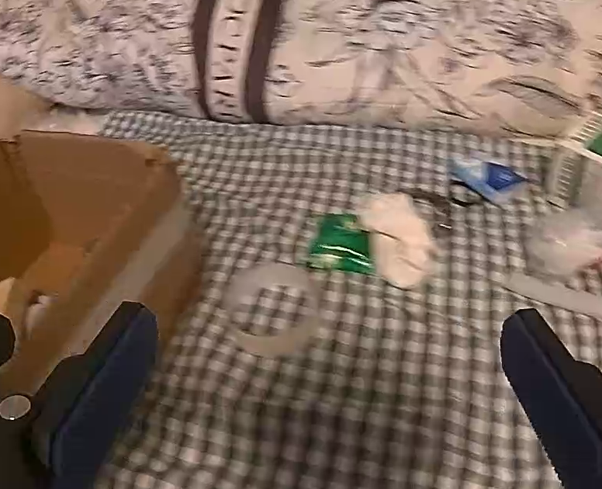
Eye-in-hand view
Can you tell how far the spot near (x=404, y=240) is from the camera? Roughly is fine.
42 centimetres.
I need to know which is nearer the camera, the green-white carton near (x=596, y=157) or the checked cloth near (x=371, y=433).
The checked cloth.
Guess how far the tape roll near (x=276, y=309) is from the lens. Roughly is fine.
41 centimetres.
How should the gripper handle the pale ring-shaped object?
The gripper should close gently on opposite sides of the ring and lift it straight up.
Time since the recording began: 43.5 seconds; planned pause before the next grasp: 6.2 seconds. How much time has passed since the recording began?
A total of 43.5 seconds has passed since the recording began.
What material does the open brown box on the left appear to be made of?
The open brown box appears to be made of cardboard.
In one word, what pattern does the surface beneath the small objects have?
Checked
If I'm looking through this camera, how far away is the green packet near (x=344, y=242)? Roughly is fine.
44 centimetres.
